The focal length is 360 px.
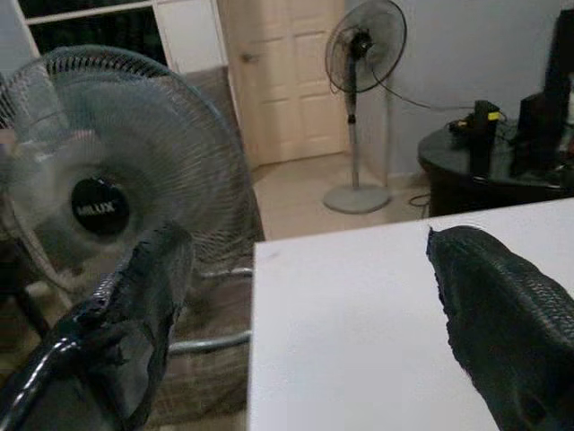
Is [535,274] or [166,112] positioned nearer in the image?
[535,274]

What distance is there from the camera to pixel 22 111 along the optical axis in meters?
0.497

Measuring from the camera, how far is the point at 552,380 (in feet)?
0.192

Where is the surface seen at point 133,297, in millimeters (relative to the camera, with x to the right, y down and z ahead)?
(-28, 15, 67)

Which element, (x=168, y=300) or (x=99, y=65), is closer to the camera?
(x=168, y=300)

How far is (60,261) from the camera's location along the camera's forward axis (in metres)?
0.565

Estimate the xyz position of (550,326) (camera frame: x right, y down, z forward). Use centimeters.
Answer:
(4.4, 1.9, 6.0)

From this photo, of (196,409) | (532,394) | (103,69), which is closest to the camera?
(532,394)

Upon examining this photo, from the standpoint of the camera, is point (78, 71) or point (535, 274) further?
point (78, 71)

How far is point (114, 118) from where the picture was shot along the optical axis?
1.595 ft

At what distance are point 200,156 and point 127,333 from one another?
452 mm

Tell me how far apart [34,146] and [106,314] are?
0.557 m

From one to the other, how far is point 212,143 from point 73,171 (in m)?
0.199

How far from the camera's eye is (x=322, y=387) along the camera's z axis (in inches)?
10.31

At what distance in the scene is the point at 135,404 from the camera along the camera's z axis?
67 mm

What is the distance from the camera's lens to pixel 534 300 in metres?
0.064

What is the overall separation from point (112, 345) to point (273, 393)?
23.3 centimetres

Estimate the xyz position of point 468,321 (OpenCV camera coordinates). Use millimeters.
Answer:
(41, 24, 81)

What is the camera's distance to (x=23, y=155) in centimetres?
51.2

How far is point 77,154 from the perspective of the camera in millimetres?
498

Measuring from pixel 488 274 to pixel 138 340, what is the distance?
6.9 cm

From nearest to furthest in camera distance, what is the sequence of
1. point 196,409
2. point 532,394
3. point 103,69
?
point 532,394, point 103,69, point 196,409

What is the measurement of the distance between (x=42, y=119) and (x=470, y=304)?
1.892ft
